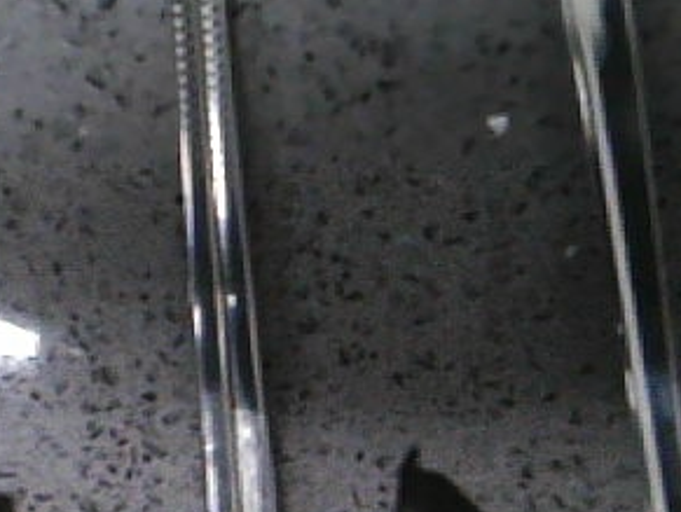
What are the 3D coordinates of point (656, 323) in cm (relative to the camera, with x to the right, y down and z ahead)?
(4.5, 1.0, 17.5)

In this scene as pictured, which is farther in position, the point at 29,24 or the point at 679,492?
the point at 679,492

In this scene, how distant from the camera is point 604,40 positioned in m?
0.17

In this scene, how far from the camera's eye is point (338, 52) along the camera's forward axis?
0.546 ft

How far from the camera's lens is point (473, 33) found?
0.552ft

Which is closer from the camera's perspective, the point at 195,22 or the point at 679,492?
the point at 195,22

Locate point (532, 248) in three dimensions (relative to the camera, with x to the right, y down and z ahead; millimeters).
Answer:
(28, -1, 176)

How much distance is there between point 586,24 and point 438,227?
3.5 cm

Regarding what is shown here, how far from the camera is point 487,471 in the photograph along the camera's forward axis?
0.18m

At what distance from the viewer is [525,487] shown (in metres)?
0.18

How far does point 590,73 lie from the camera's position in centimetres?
17.0

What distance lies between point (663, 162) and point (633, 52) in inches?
0.69

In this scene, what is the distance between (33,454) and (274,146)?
60 millimetres

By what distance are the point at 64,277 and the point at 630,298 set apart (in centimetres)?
8.3

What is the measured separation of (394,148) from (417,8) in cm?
2.0

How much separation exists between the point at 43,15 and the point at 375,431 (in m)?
0.08

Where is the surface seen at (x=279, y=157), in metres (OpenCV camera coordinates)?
(-0.009, -0.014, 0.169)

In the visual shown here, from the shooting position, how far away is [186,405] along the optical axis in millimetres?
175

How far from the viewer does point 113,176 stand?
166 mm

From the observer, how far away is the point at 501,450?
0.18 m
